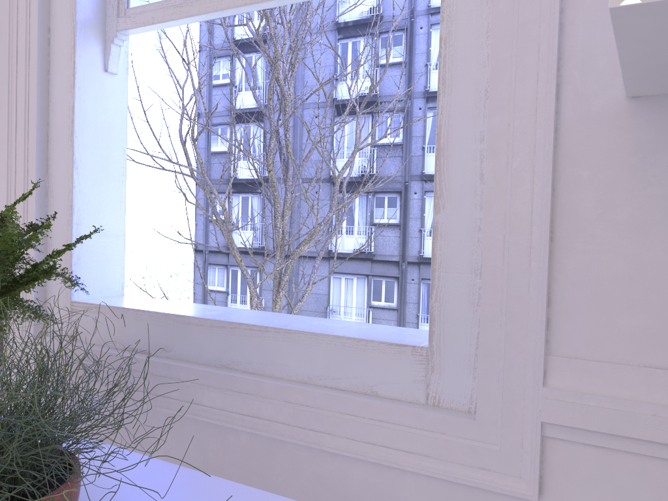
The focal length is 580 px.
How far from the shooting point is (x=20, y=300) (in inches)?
36.9

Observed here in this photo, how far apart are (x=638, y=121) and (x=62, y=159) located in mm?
1398

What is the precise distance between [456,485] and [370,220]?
12.6 feet

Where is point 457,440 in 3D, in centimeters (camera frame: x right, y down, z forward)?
(22, 33, 102)

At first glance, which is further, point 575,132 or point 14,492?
point 575,132

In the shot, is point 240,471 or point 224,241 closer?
point 240,471

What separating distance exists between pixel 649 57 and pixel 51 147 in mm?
1482

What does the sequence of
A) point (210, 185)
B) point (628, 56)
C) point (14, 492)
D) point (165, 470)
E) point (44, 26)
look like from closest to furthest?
1. point (14, 492)
2. point (628, 56)
3. point (165, 470)
4. point (44, 26)
5. point (210, 185)

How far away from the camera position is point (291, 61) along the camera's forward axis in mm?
3006

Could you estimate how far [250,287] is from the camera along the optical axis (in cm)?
312

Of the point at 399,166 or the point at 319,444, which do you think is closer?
the point at 319,444

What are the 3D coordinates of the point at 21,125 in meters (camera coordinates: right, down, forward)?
(-0.86, -0.35, 1.60)

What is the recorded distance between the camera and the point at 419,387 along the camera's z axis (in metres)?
1.09

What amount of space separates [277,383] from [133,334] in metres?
0.47

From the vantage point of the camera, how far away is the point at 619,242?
89 cm

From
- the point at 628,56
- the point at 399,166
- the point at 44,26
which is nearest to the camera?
the point at 628,56

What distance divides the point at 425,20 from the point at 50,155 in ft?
11.9

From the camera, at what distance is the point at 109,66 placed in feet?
5.37

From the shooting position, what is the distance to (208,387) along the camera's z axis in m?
1.29

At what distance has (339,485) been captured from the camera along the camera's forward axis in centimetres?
114

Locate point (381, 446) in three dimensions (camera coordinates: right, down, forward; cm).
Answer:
(9, 37, 108)

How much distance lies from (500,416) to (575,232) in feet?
1.09

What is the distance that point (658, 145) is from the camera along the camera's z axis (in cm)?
86
